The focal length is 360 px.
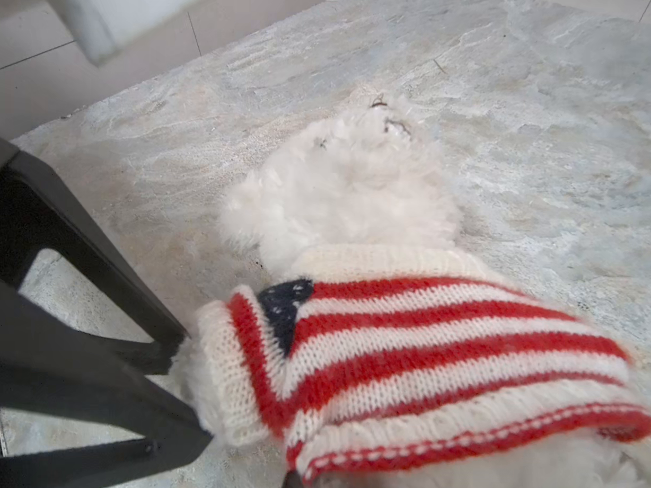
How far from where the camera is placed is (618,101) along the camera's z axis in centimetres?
36.9

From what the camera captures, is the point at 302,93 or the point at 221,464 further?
the point at 302,93

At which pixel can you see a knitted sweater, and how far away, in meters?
[415,350], 0.112 meters

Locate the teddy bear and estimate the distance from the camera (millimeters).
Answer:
(349, 186), 175 millimeters

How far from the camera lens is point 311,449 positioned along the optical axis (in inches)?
3.45

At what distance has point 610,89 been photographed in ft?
1.25

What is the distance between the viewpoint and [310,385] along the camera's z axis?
9.7cm

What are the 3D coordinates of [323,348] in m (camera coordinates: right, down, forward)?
(-0.001, 0.030, 0.105)

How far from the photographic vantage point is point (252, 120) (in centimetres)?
39.7

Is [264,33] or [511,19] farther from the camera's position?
[264,33]

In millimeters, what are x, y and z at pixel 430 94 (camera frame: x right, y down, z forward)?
(107, -143, 402)

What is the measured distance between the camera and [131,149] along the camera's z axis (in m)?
0.38

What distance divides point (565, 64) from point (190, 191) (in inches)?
16.03

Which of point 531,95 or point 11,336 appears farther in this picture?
point 531,95

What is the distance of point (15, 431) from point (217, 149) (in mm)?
270

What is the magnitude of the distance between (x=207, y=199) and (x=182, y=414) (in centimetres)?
24.8

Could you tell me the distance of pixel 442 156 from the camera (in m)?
0.33

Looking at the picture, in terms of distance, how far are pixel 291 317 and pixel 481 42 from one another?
1.546 feet

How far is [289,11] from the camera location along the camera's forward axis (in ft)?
2.11
